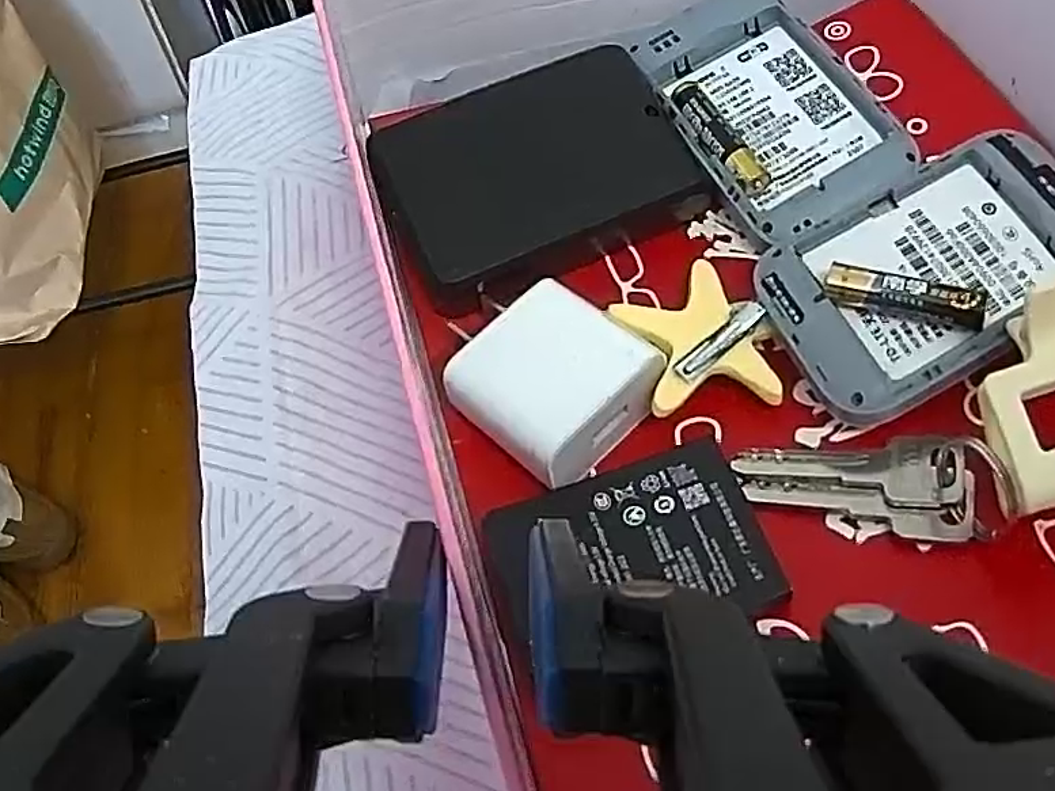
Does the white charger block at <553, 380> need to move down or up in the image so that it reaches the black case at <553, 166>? Up.
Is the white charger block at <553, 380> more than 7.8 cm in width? No.
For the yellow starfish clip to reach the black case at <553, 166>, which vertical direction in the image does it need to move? Up.
